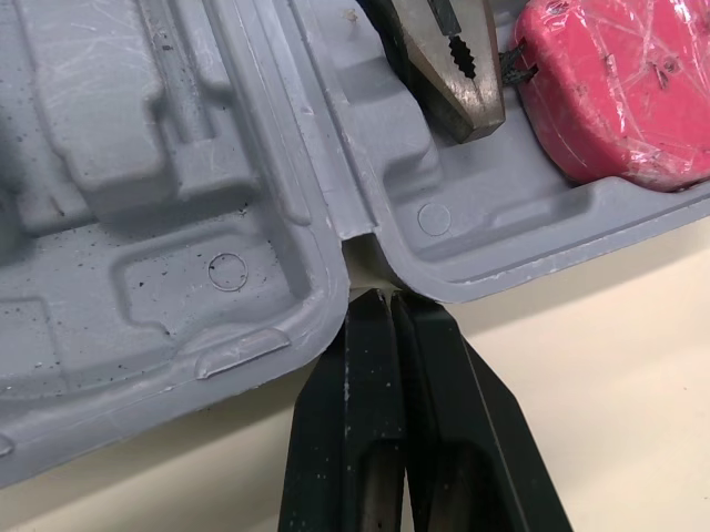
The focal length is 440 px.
* **the spot at x=208, y=476 camera distance:** 9 centimeters
* **nearer item, the spot at x=580, y=324 vs the spot at x=382, y=120:** The spot at x=382, y=120
* **3D distance between the spot at x=459, y=151 and the spot at x=594, y=330:** 6 centimeters
* **3D dist the spot at x=382, y=120 to the spot at x=429, y=185:** 2 centimeters
* **camera range to the spot at x=594, y=330:** 12 centimeters
